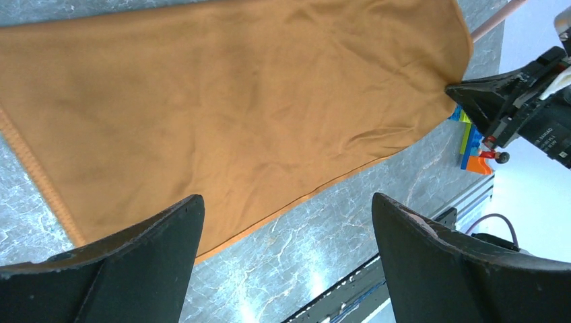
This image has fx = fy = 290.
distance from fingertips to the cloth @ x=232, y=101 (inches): 6.8
